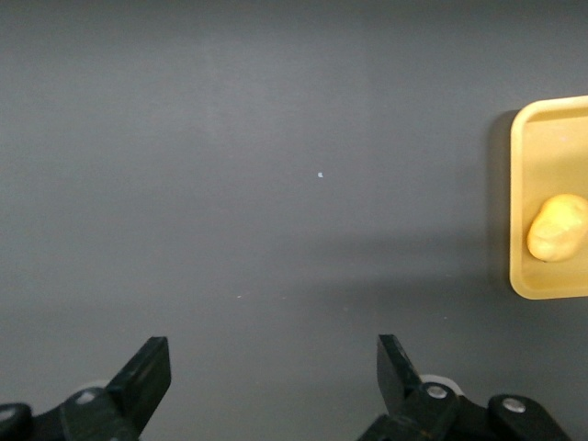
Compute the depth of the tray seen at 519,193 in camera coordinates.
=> The estimated depth of the tray seen at 519,193 from the camera is 0.459 meters.
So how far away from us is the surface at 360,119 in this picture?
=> Judging by eye, the surface at 360,119 is 0.478 meters from the camera.
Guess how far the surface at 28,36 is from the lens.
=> The camera is separated from the surface at 28,36 by 0.477 meters.
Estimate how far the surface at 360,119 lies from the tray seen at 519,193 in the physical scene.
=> The actual distance between the tray seen at 519,193 and the surface at 360,119 is close to 0.228 meters.
